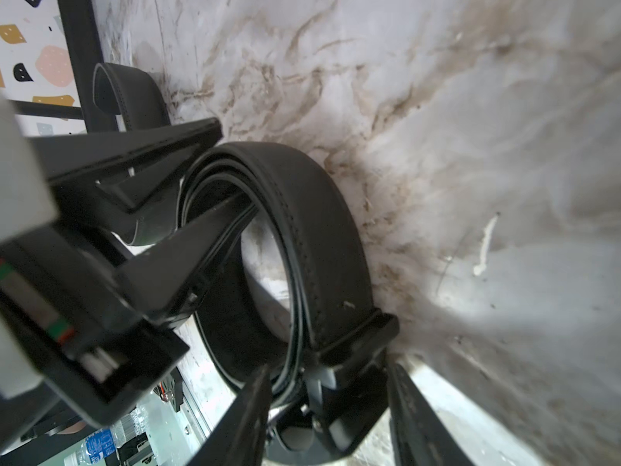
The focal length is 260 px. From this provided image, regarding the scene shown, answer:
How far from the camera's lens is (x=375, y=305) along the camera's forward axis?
112 mm

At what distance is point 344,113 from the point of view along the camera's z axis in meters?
0.106

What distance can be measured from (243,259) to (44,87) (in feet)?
1.830

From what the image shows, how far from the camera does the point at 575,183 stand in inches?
2.36

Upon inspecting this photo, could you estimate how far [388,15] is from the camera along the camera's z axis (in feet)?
0.283

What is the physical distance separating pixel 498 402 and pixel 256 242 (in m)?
0.140

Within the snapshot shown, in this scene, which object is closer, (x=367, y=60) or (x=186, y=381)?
(x=367, y=60)

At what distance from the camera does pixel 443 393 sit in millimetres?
95

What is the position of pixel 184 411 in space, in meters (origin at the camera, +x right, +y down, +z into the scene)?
(-0.181, 0.240, 0.392)

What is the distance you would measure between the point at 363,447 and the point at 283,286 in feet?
0.291

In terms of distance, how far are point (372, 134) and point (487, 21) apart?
0.044 m

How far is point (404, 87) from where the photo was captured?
0.087 meters

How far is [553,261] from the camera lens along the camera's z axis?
65mm

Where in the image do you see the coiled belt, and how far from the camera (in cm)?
(325, 241), 9.7 cm

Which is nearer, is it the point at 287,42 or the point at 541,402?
the point at 541,402

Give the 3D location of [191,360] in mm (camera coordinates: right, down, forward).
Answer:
(-144, 145, 330)

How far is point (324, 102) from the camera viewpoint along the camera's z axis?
0.369 ft

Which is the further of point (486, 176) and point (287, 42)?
point (287, 42)
